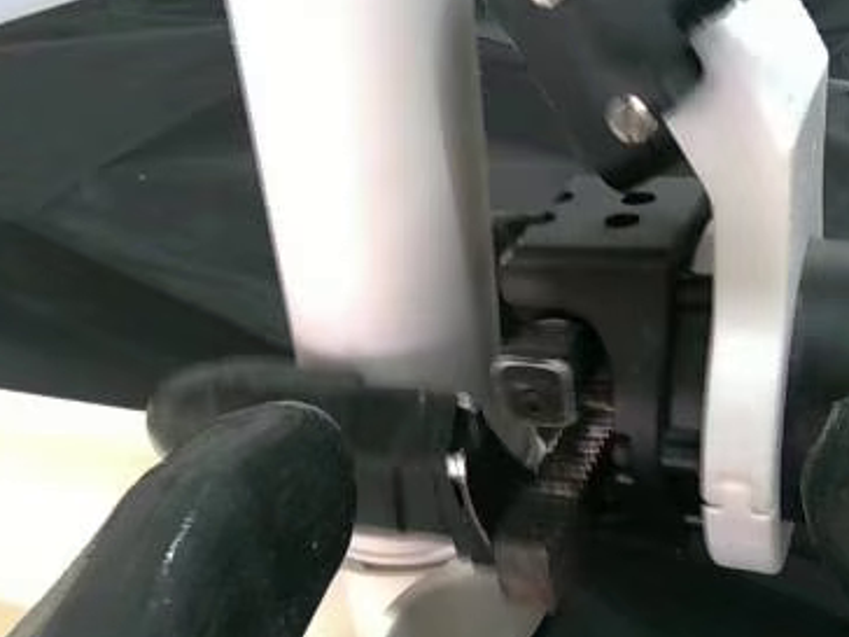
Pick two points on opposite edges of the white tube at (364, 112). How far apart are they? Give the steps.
Actual size ≈ 3.3 cm
Endpoints: (252, 123), (480, 102)
Size in pixels = sqrt((480 - 252)^2 + (123 - 102)^2) = 229 px
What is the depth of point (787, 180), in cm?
11.9
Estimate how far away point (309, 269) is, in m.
0.143
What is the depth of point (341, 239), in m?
0.139
